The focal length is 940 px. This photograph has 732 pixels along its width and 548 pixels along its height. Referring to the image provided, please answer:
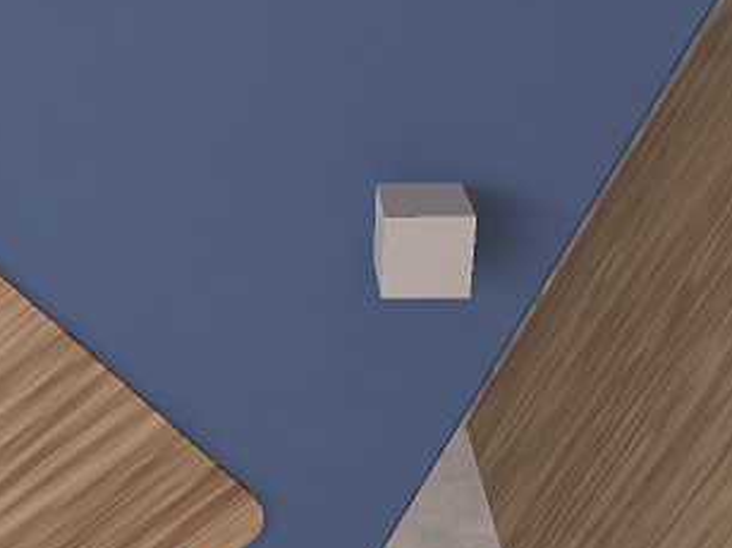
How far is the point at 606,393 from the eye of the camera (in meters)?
0.801

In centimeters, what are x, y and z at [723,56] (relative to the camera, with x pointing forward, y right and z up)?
(81.6, 30.1, 18.6)

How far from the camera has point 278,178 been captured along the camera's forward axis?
239mm

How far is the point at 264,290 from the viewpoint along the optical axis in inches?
9.99

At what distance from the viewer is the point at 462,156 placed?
0.241 metres

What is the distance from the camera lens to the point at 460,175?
9.57 inches

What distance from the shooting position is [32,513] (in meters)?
0.281

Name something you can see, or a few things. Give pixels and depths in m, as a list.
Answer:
- cube (424,240): 0.226 m

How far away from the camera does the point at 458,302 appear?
0.853 ft

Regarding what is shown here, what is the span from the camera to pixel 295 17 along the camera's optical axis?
0.221 meters
